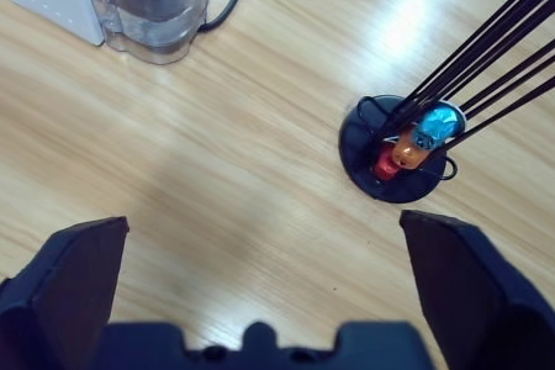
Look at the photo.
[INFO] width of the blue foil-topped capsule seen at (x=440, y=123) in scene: 2.4 cm
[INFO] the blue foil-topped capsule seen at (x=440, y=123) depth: 25.9 cm
